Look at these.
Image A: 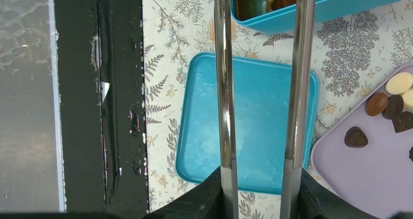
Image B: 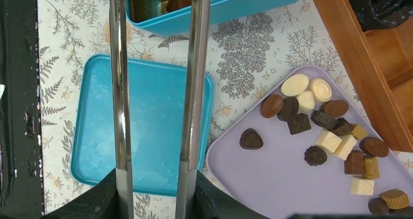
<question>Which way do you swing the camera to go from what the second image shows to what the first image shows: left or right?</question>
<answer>Left</answer>
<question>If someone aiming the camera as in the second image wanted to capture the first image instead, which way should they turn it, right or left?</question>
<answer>Left</answer>
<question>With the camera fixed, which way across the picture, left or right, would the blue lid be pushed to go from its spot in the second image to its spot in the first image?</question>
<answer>Right</answer>
